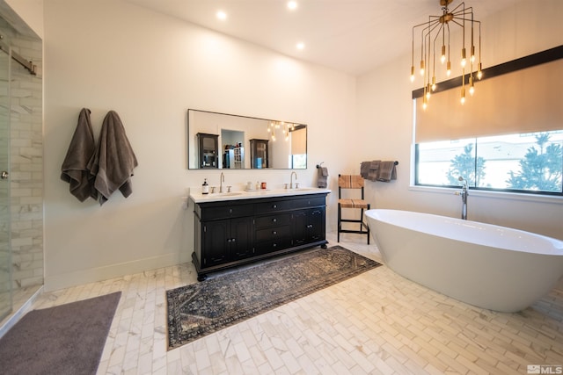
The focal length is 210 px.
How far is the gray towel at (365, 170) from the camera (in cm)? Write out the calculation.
Edges: (366, 161), (364, 178)
Physical size ≈ 31.8 cm
Size in pixels = √((366 − 364)² + (178 − 161)²) = 17 px
Distance = focal length × physical size ÷ size in pixels = 210 × 31.8 ÷ 17 = 392.8 cm
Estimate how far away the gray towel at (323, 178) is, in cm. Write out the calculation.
Edges: (322, 166), (322, 188)
Physical size ≈ 38.3 cm
Size in pixels = 188 − 166 = 22 px
Distance = focal length × physical size ÷ size in pixels = 210 × 38.3 ÷ 22 = 365.6 cm
